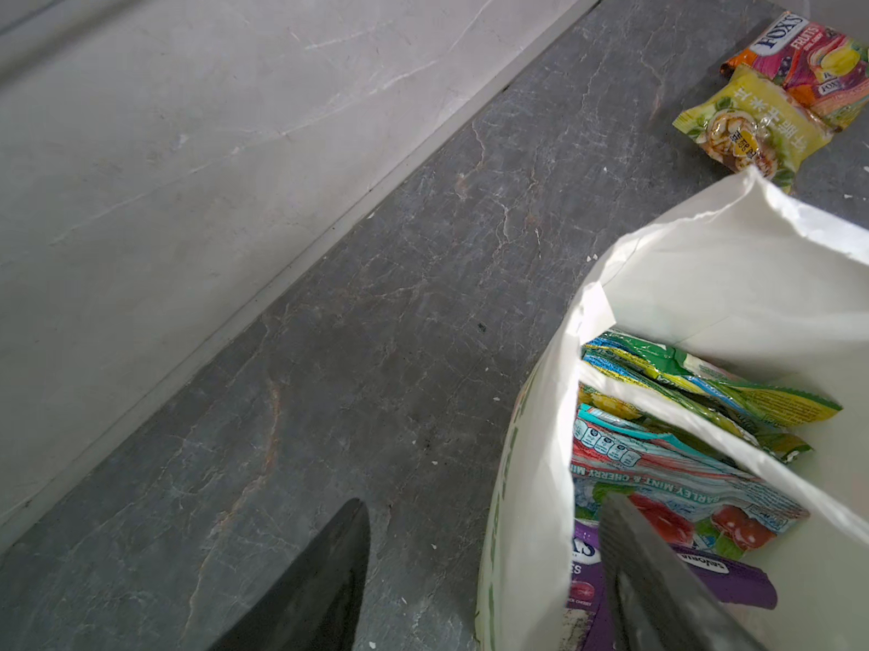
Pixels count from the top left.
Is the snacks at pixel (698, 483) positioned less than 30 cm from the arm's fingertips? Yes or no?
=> yes
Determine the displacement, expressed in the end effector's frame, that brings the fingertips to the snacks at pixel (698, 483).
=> 12.3 cm to the right, 8.8 cm down and 8.2 cm forward
